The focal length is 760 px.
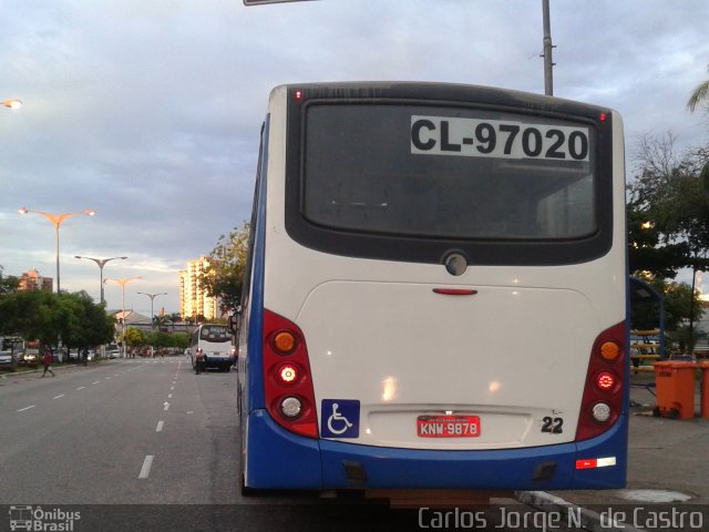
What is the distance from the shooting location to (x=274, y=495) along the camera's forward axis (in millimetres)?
7688

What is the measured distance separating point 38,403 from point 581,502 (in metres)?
17.0

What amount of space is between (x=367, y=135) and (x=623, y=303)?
212 cm

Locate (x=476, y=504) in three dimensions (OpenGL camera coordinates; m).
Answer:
(0.85, -1.65, -5.25)

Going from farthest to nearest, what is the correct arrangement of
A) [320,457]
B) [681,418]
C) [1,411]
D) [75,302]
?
[75,302]
[1,411]
[681,418]
[320,457]

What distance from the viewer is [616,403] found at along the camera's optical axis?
5188 millimetres

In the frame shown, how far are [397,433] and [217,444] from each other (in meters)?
7.42

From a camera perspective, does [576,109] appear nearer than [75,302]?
Yes

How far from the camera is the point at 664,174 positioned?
22.8 m

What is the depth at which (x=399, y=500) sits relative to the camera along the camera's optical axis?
16.7 ft

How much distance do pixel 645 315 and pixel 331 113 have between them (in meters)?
23.8

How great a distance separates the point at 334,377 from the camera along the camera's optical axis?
4.89 metres

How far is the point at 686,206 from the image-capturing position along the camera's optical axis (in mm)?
19453

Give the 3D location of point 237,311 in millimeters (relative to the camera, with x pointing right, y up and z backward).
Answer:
(-1788, -703, -11594)

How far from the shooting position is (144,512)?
7.06 m

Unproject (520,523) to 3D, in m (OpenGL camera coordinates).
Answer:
(1.48, -2.30, -6.75)

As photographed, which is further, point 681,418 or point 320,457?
point 681,418

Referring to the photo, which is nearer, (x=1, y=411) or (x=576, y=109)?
(x=576, y=109)

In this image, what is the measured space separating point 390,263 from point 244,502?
375 cm

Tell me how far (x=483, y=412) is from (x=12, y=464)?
7.20m

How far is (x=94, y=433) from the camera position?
42.4 ft

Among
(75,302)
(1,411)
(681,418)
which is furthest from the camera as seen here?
(75,302)

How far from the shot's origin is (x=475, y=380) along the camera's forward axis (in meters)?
5.00
